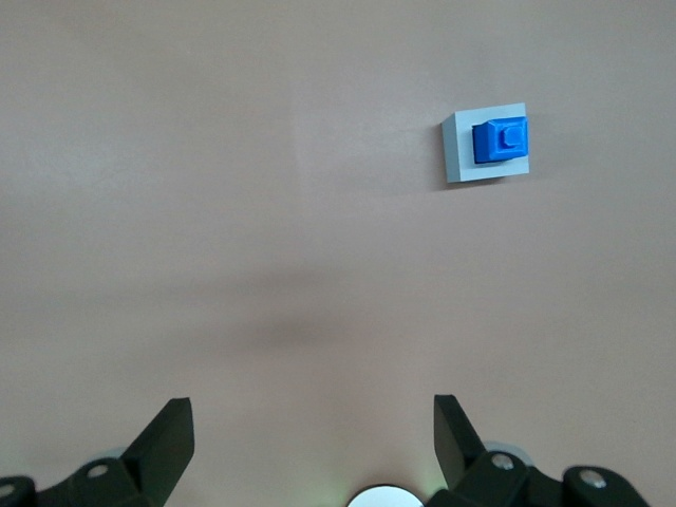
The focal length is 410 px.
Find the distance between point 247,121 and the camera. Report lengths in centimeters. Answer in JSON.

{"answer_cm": 60.8}

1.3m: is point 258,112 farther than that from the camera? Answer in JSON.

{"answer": false}

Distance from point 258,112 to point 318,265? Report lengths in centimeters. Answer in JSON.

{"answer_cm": 24.8}

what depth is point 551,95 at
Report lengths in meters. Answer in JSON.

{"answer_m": 0.590}

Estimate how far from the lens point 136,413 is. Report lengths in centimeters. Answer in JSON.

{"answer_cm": 67.9}

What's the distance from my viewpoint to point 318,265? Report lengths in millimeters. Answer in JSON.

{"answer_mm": 638}

